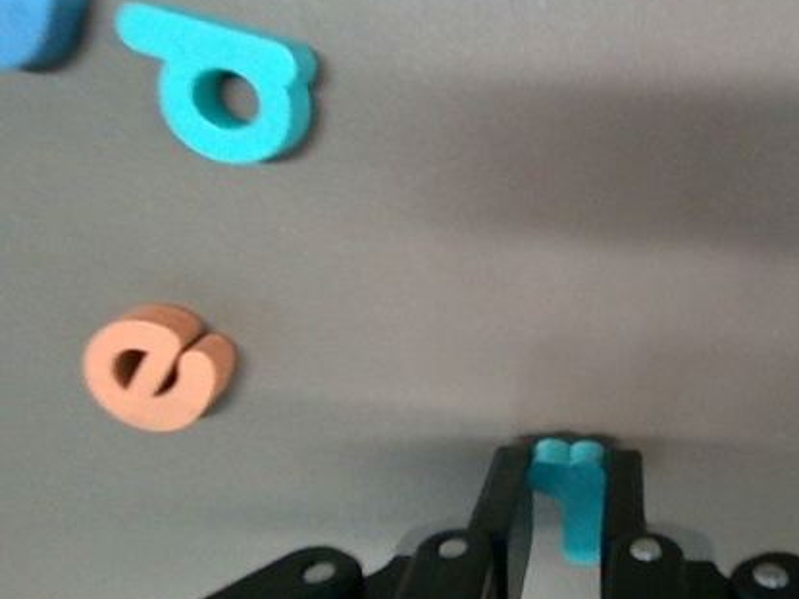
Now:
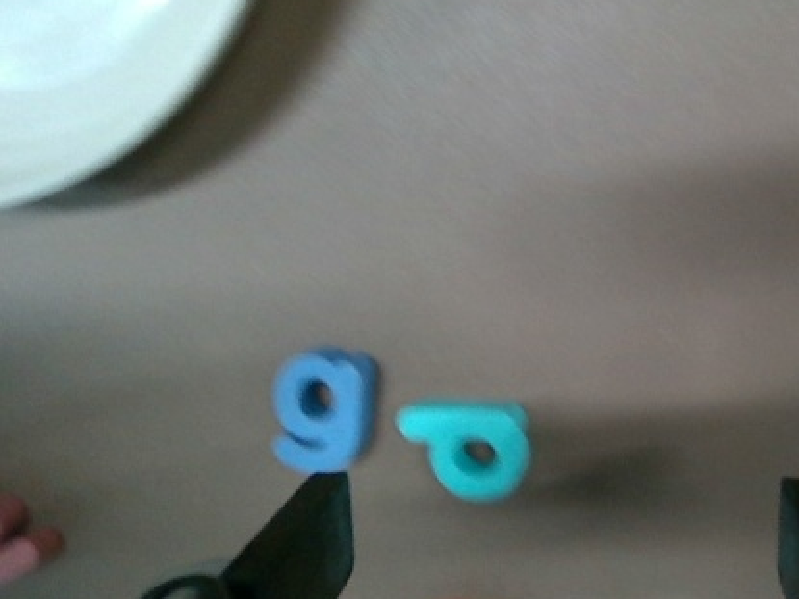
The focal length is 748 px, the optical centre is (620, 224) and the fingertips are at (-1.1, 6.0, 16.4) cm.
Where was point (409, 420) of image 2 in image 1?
[137, 22]
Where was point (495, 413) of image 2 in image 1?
[270, 48]
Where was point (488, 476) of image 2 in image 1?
[240, 134]
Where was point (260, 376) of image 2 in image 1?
out of view
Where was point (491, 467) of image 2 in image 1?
[249, 122]
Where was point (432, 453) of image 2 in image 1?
[162, 78]
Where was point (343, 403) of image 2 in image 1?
out of view
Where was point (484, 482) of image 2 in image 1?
[233, 140]
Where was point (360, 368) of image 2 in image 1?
out of view
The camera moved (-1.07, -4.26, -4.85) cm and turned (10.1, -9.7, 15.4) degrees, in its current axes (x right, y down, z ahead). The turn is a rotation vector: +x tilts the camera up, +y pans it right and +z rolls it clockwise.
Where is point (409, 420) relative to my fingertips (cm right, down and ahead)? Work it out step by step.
Same point in image 1: (137, 22)
Lens distortion: small
With the camera's turn undone = (137, 22) rotated by (-10.1, 9.7, -15.4) degrees = (290, 273)
Shift in y = 273 - 420 = -147 px
Pixels from centre = 273 - 224 = 49 px
Depth = (focal length * move down - pixels from centre * move ahead) / shift = (748 * (-4.26) - 49 * (-4.85)) / (-147) = (-3186.48 - (-237.65)) / (-147) = -2948.83 / (-147) = 20.1 cm
Right of the camera = (x - centre x) * depth / focal length = (409 - 620) * 20.1 / 748 = -5.7 cm
Down from the camera = (y - centre y) * depth / focal length = (420 - 224) * 20.1 / 748 = 5.3 cm
From the fingertips = (right, down, depth) - fingertips = (-5.7, 5.3, 20.1) - (-1.1, 6.0, 16.4) = (-4.6, -0.7, 3.7) cm
Would the fingertips close on that exact spot? no
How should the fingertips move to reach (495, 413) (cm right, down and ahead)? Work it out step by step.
Same point in image 1: (270, 48)
Lens distortion: small
With the camera's turn undone = (270, 48) rotated by (-10.1, 9.7, -15.4) degrees = (403, 263)
Shift in y = 263 - 413 = -150 px
Pixels from centre = 263 - 224 = 39 px
Depth = (focal length * move down - pixels from centre * move ahead) / shift = (748 * (-4.26) - 39 * (-4.85)) / (-150) = (-3186.48 - (-189.15)) / (-150) = -2997.33 / (-150) = 20.0 cm
Right of the camera = (x - centre x) * depth / focal length = (495 - 620) * 20.0 / 748 = -3.3 cm
Down from the camera = (y - centre y) * depth / focal length = (413 - 224) * 20.0 / 748 = 5.1 cm
From the fingertips = (right, down, depth) - fingertips = (-3.3, 5.1, 20.0) - (-1.1, 6.0, 16.4) = (-2.2, -0.9, 3.6) cm
Would the fingertips close on that exact spot? no
